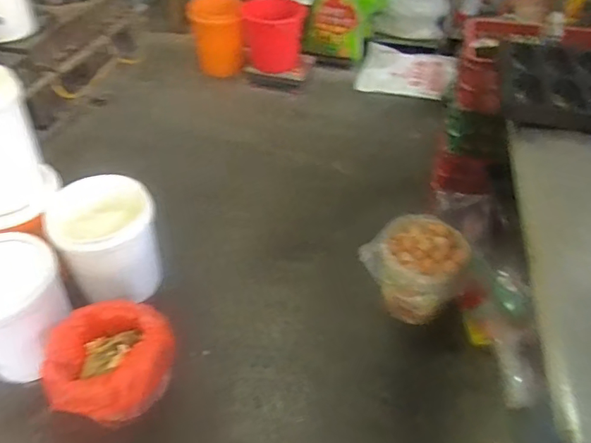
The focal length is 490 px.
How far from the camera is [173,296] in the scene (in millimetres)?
1743

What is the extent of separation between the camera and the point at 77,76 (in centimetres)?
246.5

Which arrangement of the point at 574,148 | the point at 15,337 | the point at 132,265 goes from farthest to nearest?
the point at 132,265
the point at 15,337
the point at 574,148

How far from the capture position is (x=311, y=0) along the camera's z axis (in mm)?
2605

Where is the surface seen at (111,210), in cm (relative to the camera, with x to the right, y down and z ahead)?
(-61.3, -3.5, 163.8)

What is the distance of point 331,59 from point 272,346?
1816mm

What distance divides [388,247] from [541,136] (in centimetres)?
54.4

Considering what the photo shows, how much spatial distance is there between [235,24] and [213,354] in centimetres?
180.4

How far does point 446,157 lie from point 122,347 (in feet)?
4.15

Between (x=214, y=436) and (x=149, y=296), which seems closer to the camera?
(x=214, y=436)

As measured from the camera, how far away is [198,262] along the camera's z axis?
1855 millimetres

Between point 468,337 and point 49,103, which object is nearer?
point 468,337

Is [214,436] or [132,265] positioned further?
[132,265]

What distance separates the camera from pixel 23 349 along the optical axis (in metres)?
1.37

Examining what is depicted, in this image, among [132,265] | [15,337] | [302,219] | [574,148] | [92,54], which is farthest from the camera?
[92,54]

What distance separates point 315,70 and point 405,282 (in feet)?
5.34

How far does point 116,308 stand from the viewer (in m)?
1.35

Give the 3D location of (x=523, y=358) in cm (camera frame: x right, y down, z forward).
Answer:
(69.6, 41.7, 148.7)

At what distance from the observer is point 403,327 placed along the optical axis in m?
1.66

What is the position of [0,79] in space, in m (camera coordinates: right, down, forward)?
(-0.818, -0.395, 1.363)

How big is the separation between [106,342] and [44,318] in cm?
21.1

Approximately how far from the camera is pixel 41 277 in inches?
55.16

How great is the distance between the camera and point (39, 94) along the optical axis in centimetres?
235.7
